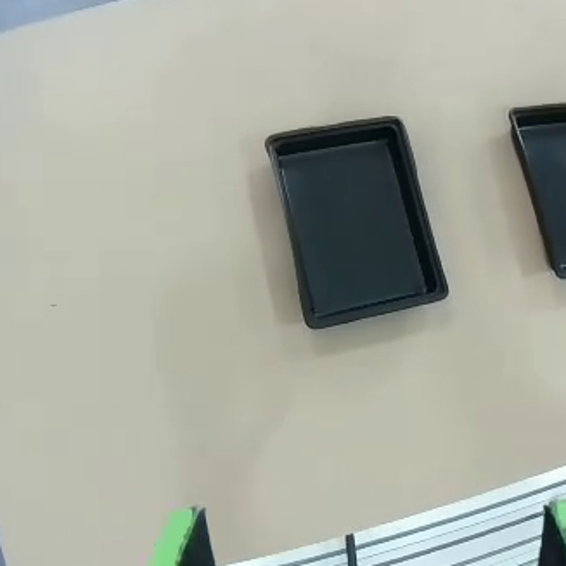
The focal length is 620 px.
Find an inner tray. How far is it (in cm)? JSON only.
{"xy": [353, 210], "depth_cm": 60.6}
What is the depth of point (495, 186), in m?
0.642
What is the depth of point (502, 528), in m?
0.750
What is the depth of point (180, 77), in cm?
58.5
